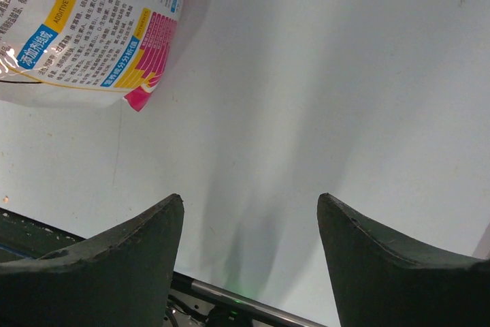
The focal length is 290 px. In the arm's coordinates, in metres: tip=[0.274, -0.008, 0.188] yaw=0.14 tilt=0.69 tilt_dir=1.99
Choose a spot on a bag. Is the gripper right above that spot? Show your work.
Bag: pixel (58, 54)
Where the gripper would land: (288, 142)
Gap right in the picture ~ -0.130 m
Gap up in the picture ~ 0.079 m
Picture right, in the arm's axes = (cos(yaw), sin(yaw)) = (cos(0.14), sin(0.14)) = (0.990, 0.140)
Picture up, in the arm's axes = (-sin(yaw), cos(yaw)) = (-0.140, 0.990)
Move = gap right * picture right + gap up * picture up = -0.130 * (0.990, 0.140) + 0.079 * (-0.140, 0.990) = (-0.140, 0.060) m
Target = tip + move = (0.274, -0.008) + (-0.140, 0.060) = (0.134, 0.052) m
Length of the move = sqrt((-0.140)**2 + 0.060**2) = 0.152 m
Lined up (within 0.02 m)? 0.152 >= 0.02, so no
